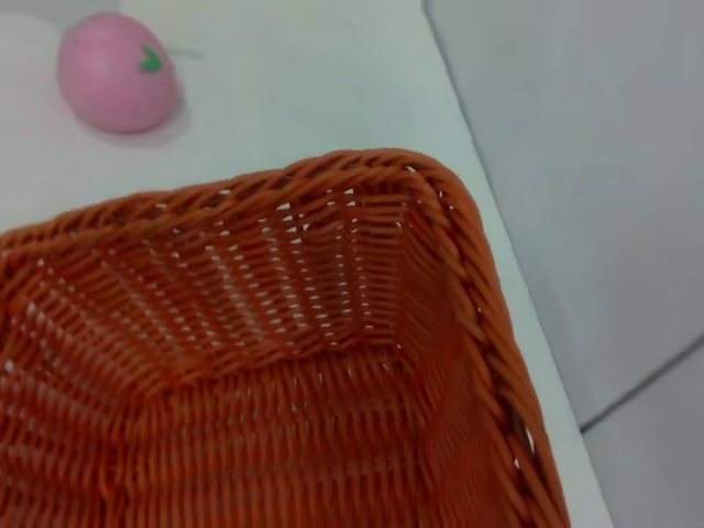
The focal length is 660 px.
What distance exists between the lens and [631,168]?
1.129ft

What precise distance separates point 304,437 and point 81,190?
0.189 meters

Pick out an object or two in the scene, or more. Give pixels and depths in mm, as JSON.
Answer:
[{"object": "peach", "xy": [117, 72], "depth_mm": 372}, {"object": "orange basket", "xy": [276, 375], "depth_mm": 360}]

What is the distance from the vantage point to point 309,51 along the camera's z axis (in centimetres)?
49.5

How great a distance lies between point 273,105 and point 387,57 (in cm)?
11.3

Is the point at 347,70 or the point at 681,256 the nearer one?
the point at 681,256

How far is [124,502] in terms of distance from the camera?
0.321 metres

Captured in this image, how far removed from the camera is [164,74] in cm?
39.3

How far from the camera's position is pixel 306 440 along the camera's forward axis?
1.114 ft

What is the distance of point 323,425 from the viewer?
13.55 inches

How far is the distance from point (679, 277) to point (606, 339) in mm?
63

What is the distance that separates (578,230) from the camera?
386 millimetres

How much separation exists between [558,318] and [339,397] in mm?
148

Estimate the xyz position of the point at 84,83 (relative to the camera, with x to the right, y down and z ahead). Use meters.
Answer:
(-0.153, -0.102, 0.374)

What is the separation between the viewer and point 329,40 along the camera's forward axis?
19.99 inches

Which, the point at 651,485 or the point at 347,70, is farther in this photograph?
the point at 347,70

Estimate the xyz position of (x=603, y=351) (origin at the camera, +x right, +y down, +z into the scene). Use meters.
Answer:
(0.135, 0.048, 0.372)

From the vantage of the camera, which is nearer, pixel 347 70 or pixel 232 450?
pixel 232 450
